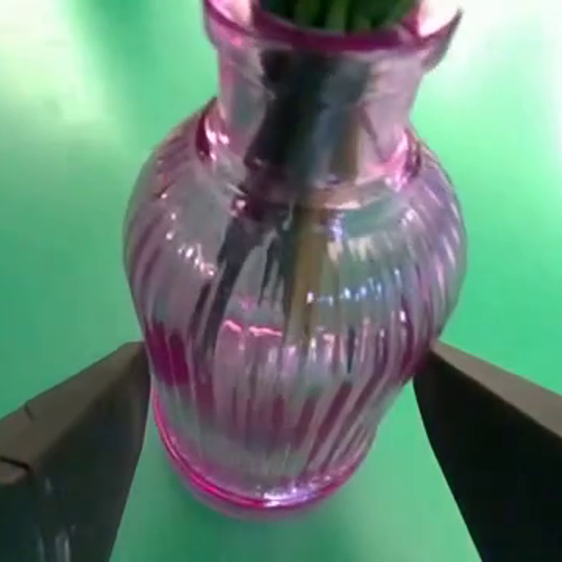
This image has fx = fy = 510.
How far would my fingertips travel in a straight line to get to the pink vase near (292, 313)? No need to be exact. Roughly 3 cm.
